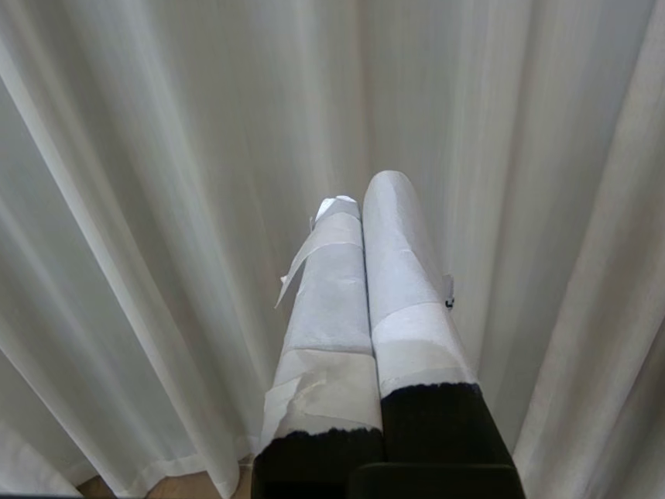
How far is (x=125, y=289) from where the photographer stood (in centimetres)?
70.6

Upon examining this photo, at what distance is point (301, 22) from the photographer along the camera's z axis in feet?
1.576

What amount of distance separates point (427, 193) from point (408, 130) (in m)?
0.089

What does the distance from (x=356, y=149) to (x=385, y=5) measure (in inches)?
5.84

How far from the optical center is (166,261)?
0.733 m

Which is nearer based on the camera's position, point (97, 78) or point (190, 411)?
point (97, 78)

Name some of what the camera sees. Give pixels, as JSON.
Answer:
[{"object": "curtains", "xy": [56, 193]}]

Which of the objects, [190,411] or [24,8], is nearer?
[24,8]

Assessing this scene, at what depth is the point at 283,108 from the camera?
1.784 feet

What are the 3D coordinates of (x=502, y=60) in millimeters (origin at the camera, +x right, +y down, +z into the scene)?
(164, -182, 479)

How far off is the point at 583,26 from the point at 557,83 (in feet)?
0.189

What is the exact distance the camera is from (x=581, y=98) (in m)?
0.533

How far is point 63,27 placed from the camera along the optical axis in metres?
0.520

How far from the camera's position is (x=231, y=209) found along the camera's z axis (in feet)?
2.052

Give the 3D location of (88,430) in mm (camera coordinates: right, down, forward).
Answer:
(-482, 357, 971)

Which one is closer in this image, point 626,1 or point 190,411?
point 626,1

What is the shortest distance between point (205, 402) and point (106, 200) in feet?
1.551

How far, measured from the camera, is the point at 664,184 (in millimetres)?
478
